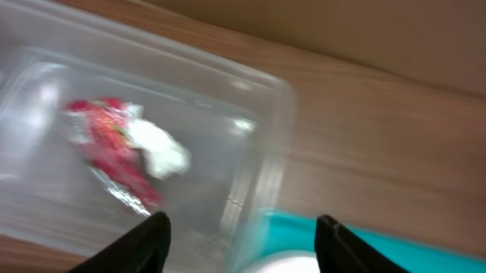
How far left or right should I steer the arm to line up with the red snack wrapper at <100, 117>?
left by 15.3 cm
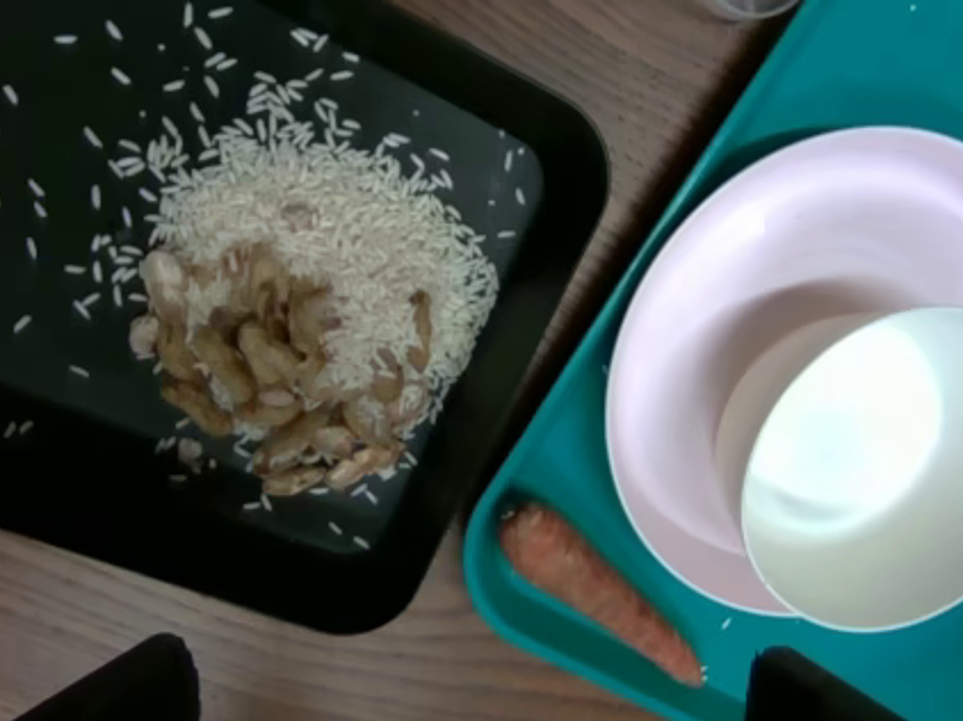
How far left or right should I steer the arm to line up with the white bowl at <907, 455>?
right by 17.4 cm
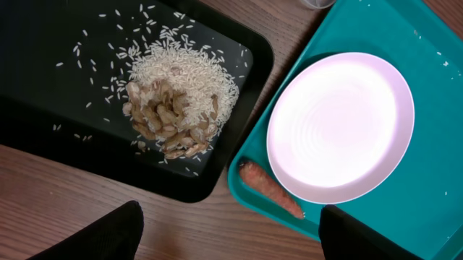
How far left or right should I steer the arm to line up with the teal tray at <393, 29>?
right by 18.7 cm
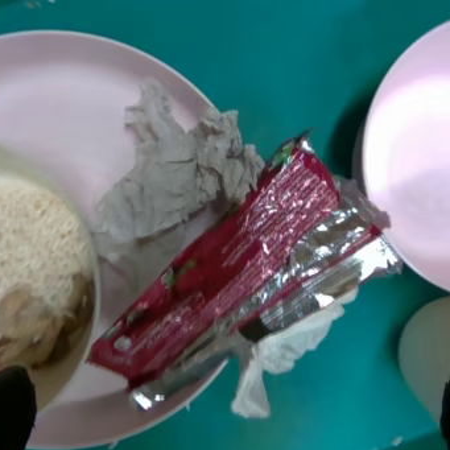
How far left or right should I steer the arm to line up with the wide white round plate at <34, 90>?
left by 9.3 cm
